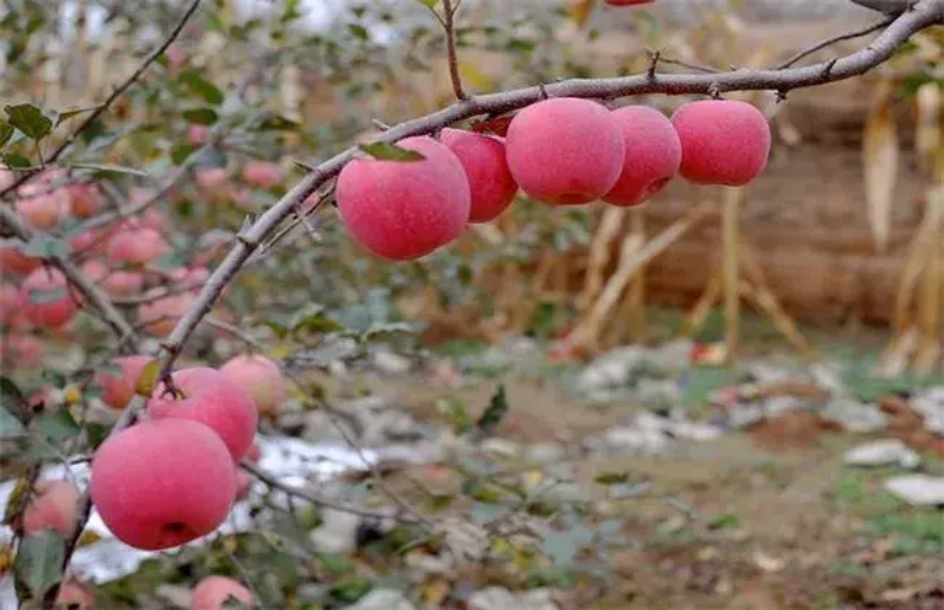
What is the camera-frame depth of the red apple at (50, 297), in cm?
118.6
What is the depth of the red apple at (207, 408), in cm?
67.5
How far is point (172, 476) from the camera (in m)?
0.597
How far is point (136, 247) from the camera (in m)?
1.356
